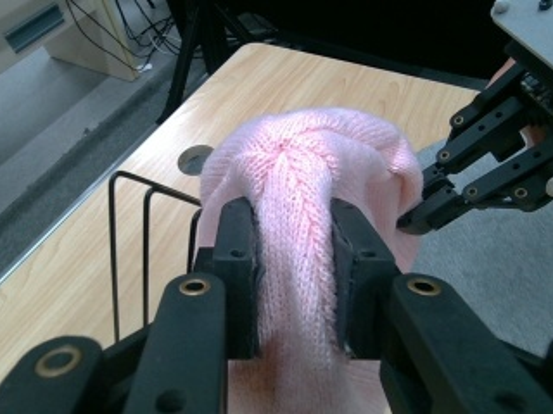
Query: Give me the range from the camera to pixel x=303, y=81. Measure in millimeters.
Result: 520 millimeters
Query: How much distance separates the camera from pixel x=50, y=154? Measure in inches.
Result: 51.6 inches
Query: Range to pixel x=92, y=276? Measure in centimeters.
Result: 36.0 centimeters
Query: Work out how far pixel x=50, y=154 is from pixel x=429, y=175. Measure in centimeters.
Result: 142.4 centimeters
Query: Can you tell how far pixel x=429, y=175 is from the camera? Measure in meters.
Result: 0.237 meters
